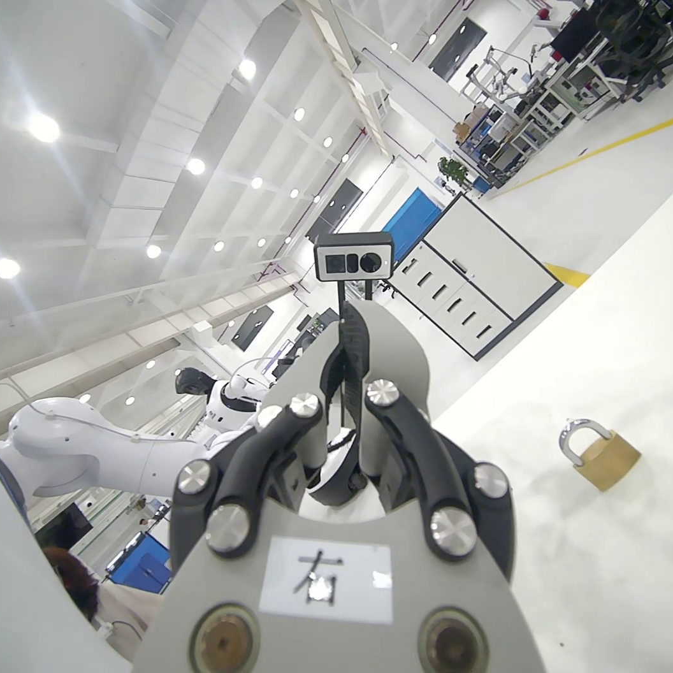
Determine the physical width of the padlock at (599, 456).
0.043 meters.

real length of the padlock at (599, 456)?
0.061 meters.

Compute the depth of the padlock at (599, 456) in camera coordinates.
0.229 meters.

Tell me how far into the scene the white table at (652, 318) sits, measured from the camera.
0.301 meters.

